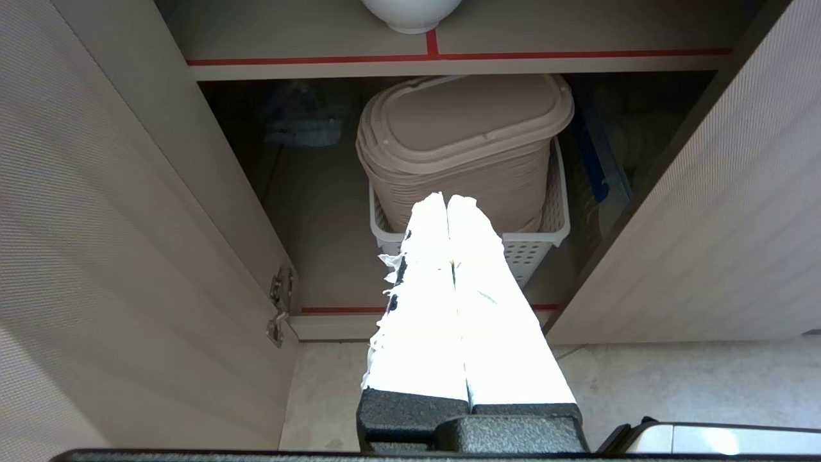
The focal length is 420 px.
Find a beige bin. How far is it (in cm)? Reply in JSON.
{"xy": [454, 135], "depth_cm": 45.5}
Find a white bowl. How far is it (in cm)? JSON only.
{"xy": [403, 20], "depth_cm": 36.3}
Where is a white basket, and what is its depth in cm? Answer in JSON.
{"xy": [528, 246], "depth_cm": 54.8}
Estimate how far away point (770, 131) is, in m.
0.286
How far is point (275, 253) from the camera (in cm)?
60.0
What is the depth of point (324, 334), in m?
0.681
